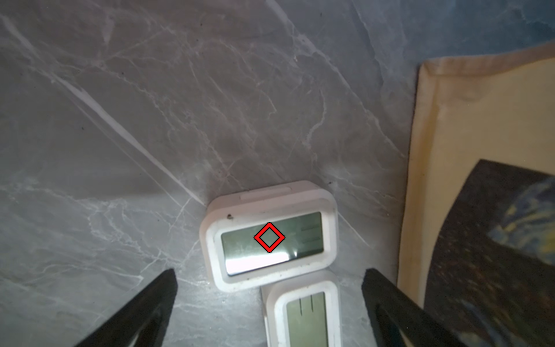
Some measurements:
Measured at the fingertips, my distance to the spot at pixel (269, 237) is 2.9 centimeters.
